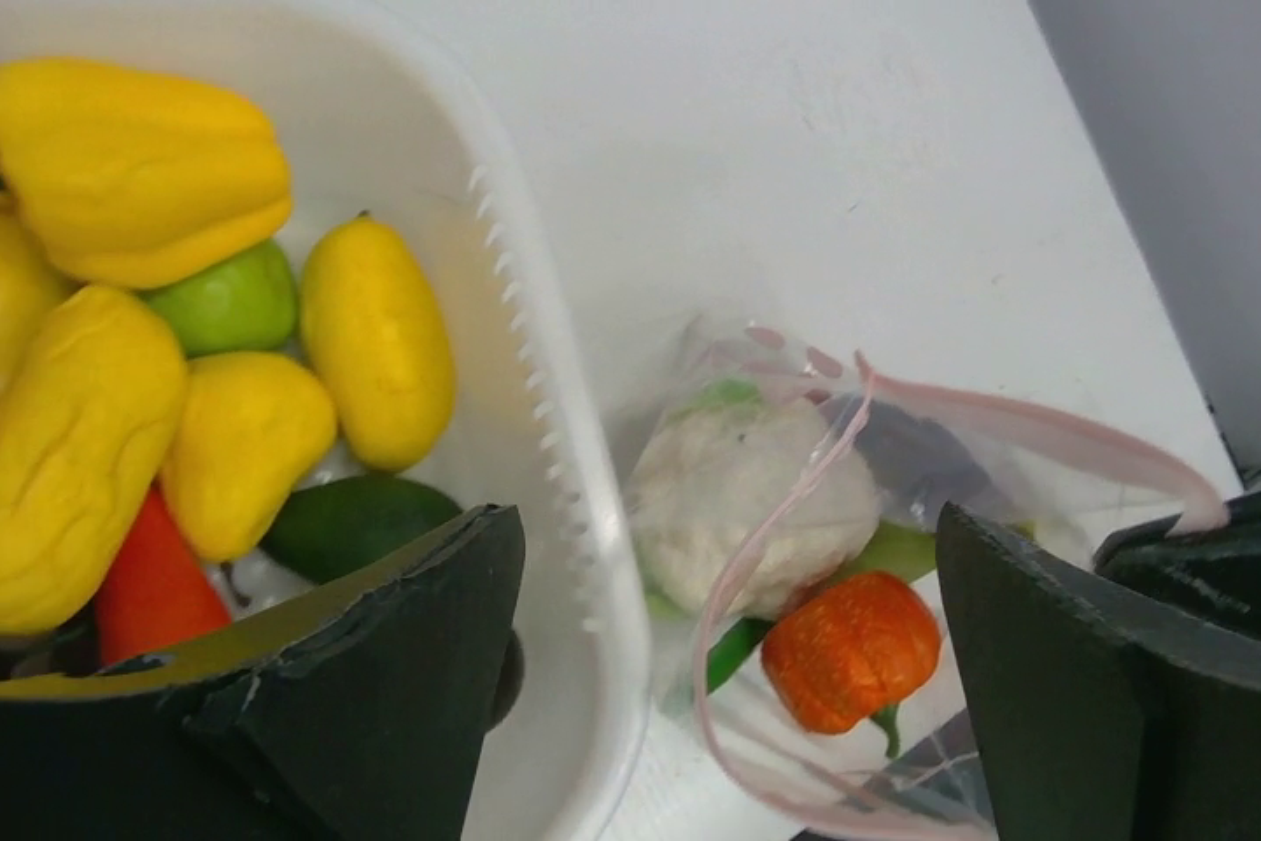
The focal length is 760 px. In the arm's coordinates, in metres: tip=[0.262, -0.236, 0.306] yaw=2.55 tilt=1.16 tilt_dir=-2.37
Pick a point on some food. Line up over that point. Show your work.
Food: at (258, 428)
Where the gripper would land: (557, 566)
Gap right in the image ≈ -0.111 m
Gap up in the image ≈ 0.054 m
Image right, in the arm's axes = (cos(yaw), sin(yaw)) = (cos(2.55), sin(2.55)) = (-0.830, 0.558)
Image up, in the arm's axes = (-sin(yaw), cos(yaw)) = (-0.558, -0.830)
Move = gap right × image right + gap up × image up = -0.111 × (-0.830, 0.558) + 0.054 × (-0.558, -0.830) = (0.062, -0.107) m
Target = tip + move = (0.262, -0.236) + (0.062, -0.107) = (0.324, -0.343) m
Distance to move = √(0.062² + (-0.107)²) = 0.124 m
Already lined up (within 0.02 m)? 0.124 ≥ 0.02, so no
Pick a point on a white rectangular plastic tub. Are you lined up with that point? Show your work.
White rectangular plastic tub: at (393, 135)
Where the gripper would land: (557, 566)
Gap right in the image ≈ -0.074 m
Gap up in the image ≈ 0.173 m
Image right, in the arm's axes = (cos(yaw), sin(yaw)) = (cos(2.55), sin(2.55)) = (-0.830, 0.558)
Image up, in the arm's axes = (-sin(yaw), cos(yaw)) = (-0.558, -0.830)
Move = gap right × image right + gap up × image up = -0.074 × (-0.830, 0.558) + 0.173 × (-0.558, -0.830) = (-0.035, -0.185) m
Target = tip + move = (0.262, -0.236) + (-0.035, -0.185) = (0.227, -0.421) m
Distance to move = √((-0.035)² + (-0.185)²) = 0.188 m
Lined up (within 0.02 m)? 0.188 ≥ 0.02, so no
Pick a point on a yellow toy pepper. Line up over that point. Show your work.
Yellow toy pepper: at (139, 162)
Where the gripper would land: (557, 566)
Gap right in the image ≈ -0.149 m
Gap up in the image ≈ 0.129 m
Image right, in the arm's axes = (cos(yaw), sin(yaw)) = (cos(2.55), sin(2.55)) = (-0.830, 0.558)
Image up, in the arm's axes = (-sin(yaw), cos(yaw)) = (-0.558, -0.830)
Move = gap right × image right + gap up × image up = -0.149 × (-0.830, 0.558) + 0.129 × (-0.558, -0.830) = (0.052, -0.190) m
Target = tip + move = (0.262, -0.236) + (0.052, -0.190) = (0.314, -0.426) m
Distance to move = √(0.052² + (-0.190)²) = 0.197 m
Already lined up (within 0.02 m)? 0.197 ≥ 0.02, so no
